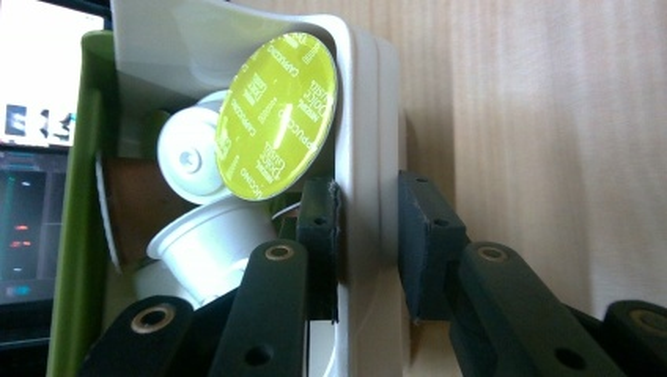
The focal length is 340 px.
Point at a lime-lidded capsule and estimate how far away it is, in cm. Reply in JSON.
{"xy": [277, 117], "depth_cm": 9.0}
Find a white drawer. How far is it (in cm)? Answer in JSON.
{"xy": [362, 142], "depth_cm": 8.8}
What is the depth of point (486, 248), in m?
0.071
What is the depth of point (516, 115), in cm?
11.5
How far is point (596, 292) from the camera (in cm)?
9.2
